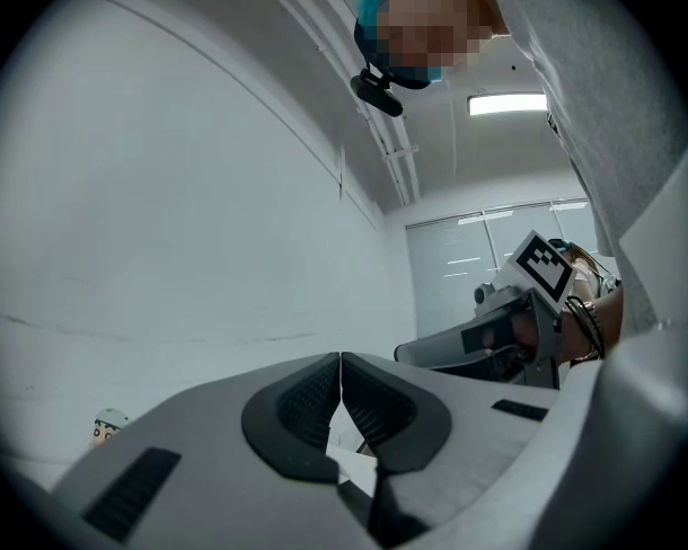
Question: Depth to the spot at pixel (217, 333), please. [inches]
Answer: 15.7in.

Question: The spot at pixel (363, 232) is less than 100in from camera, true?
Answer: Yes.

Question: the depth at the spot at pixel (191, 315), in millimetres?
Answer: 346mm.

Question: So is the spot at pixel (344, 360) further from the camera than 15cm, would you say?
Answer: No.

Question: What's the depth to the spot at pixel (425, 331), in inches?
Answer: 74.5in.

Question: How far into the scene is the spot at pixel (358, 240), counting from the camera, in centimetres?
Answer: 138.4cm.

